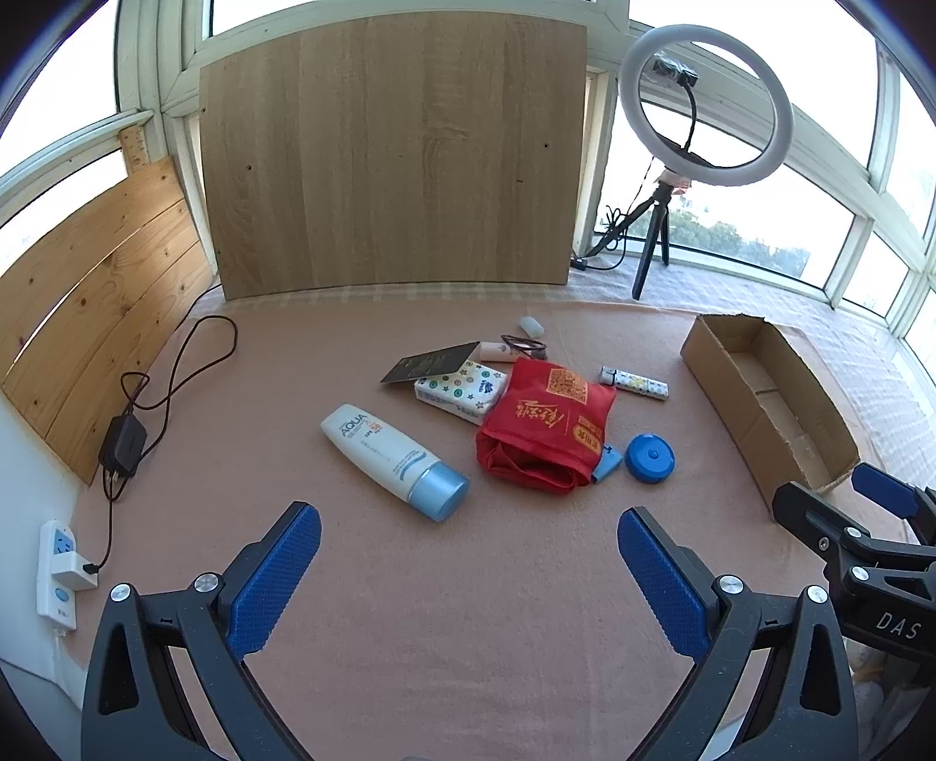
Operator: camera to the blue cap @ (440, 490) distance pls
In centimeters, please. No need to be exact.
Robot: 26 cm.
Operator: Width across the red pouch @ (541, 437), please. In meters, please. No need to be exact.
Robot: 0.10 m.
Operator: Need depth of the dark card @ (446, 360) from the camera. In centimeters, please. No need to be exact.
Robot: 34 cm.
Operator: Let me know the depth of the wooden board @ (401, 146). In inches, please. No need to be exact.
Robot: 15 in.
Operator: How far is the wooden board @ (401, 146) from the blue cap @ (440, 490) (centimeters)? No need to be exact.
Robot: 42 cm.
